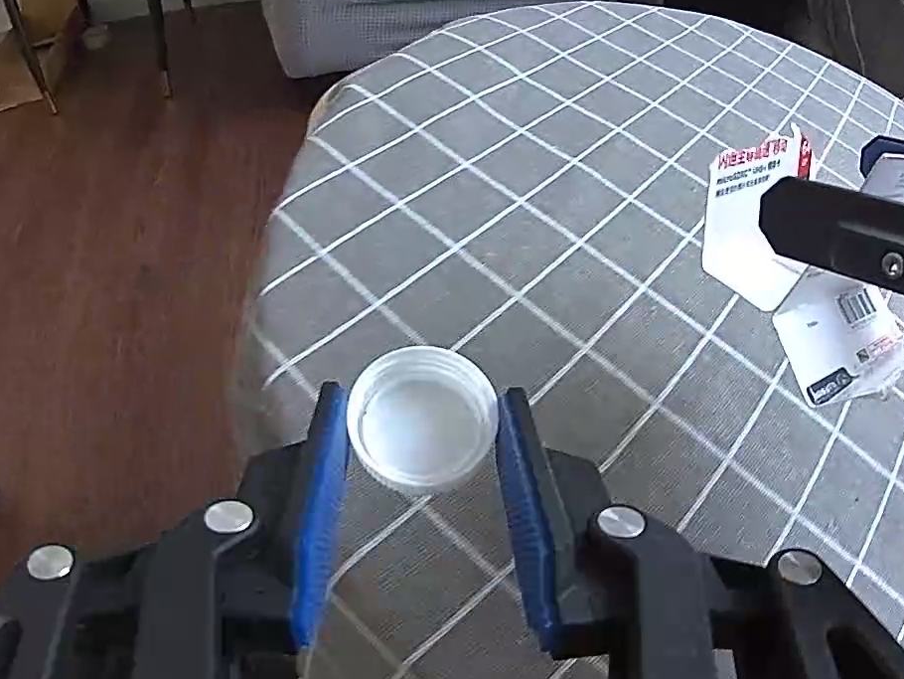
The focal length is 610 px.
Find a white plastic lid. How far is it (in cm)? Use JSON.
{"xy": [423, 409], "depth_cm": 12.1}
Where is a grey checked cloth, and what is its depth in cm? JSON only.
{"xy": [501, 194], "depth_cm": 26.3}
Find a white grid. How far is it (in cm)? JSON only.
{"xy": [622, 19], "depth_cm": 39.1}
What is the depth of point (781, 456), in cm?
17.7
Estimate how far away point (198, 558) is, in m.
0.070
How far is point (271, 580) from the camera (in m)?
0.071
